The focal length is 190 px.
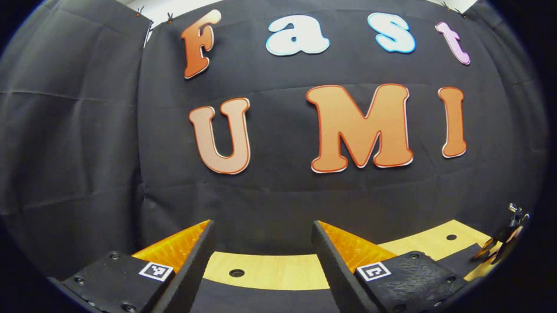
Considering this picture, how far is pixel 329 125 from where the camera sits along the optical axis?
45.3 cm

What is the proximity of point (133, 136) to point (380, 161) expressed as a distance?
88.0cm

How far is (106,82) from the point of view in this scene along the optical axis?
0.441 metres

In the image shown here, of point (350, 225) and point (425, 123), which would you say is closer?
point (425, 123)

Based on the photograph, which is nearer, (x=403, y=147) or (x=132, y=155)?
(x=403, y=147)

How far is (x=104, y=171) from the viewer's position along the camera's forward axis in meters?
0.471

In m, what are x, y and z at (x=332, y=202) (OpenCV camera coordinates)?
(0.151, 0.146, 0.503)

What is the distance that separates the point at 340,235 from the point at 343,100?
0.394 meters

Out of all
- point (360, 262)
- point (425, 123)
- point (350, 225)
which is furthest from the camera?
point (350, 225)

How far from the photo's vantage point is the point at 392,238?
0.452 m

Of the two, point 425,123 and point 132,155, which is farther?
point 132,155

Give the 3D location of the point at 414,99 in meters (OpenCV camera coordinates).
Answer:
(0.340, -0.151, 0.361)

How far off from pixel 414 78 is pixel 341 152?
0.988 feet

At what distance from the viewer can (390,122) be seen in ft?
1.314

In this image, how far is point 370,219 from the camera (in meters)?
0.470

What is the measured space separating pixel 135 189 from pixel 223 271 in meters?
0.511

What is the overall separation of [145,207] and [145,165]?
0.724 ft

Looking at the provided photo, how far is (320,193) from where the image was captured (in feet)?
1.679

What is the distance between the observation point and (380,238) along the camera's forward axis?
1.538ft

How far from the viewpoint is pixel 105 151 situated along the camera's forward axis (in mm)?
475

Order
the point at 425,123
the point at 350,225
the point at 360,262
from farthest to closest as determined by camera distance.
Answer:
the point at 350,225, the point at 425,123, the point at 360,262

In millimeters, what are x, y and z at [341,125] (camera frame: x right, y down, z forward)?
(155, -85, 442)

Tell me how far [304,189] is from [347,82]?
34.2cm
